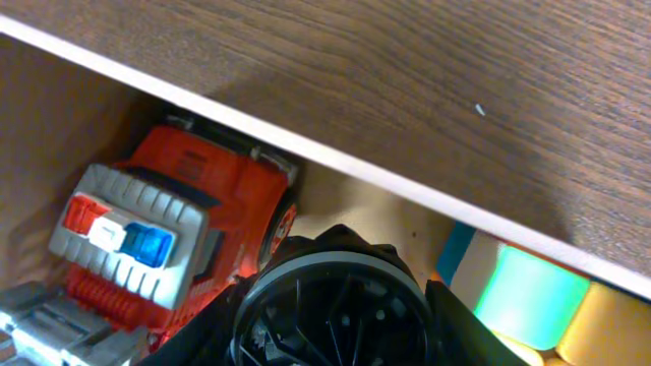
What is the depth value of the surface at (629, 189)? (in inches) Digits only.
5.4

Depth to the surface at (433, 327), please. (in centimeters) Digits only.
8.0

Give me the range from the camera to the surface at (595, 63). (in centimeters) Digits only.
13.6

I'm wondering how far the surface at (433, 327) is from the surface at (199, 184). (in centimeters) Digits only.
8.2

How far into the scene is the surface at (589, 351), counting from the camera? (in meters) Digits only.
0.092

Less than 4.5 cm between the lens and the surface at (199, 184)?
No.

